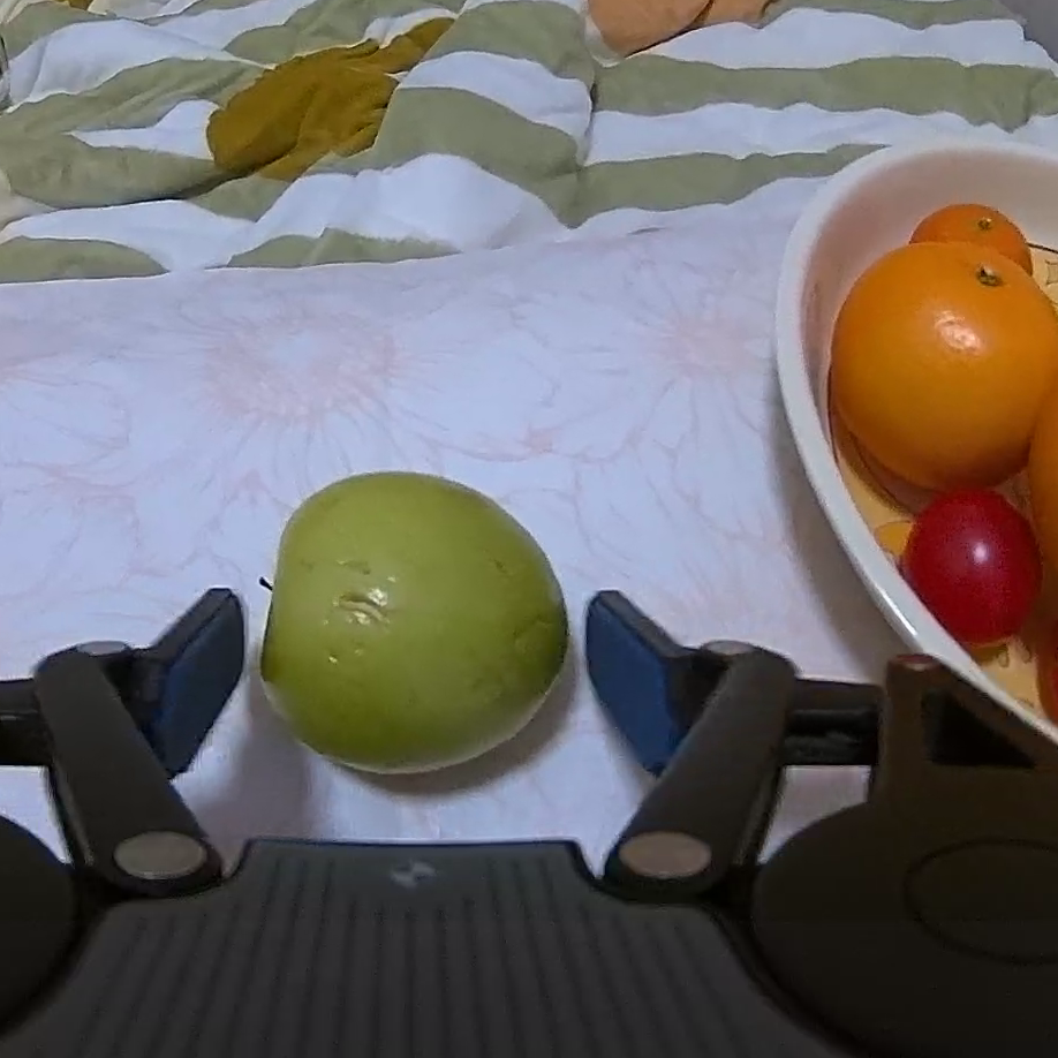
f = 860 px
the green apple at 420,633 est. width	1.9in
